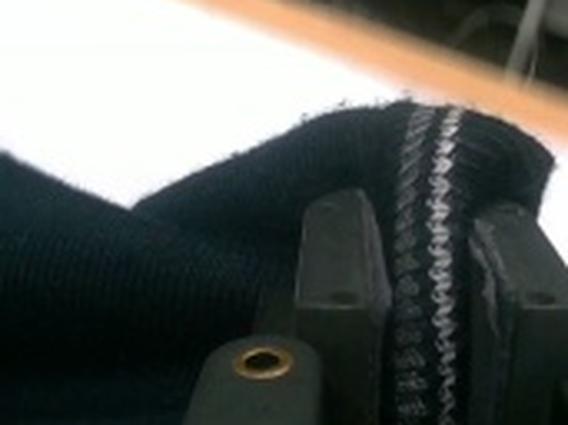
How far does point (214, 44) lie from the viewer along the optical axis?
49.8 centimetres

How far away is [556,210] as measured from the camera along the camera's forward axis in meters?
0.39

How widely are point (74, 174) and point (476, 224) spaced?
31.4 centimetres

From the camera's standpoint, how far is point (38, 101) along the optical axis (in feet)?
1.39

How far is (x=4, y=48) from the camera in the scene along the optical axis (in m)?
0.47

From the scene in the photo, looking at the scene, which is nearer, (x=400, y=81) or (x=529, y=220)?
(x=529, y=220)

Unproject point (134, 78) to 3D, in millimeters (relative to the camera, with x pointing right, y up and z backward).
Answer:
(-90, 82, -455)

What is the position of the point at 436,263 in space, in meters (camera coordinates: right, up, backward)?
(0.020, -0.007, -0.092)

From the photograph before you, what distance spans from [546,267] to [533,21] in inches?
67.43

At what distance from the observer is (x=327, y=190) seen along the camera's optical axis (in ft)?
0.35

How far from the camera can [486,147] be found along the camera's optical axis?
102 mm

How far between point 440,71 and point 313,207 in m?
0.45

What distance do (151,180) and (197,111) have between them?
7.2 cm

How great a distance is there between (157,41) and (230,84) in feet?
0.23

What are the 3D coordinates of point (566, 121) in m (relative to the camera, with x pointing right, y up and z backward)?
(0.196, 0.063, -0.486)

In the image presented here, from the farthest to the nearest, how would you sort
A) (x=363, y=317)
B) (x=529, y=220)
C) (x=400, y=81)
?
(x=400, y=81)
(x=529, y=220)
(x=363, y=317)

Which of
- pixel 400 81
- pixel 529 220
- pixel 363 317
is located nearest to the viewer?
pixel 363 317

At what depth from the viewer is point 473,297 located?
0.09 metres

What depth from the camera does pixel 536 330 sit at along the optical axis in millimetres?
73

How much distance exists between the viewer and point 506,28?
68.69 inches

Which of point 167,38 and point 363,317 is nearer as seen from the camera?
point 363,317
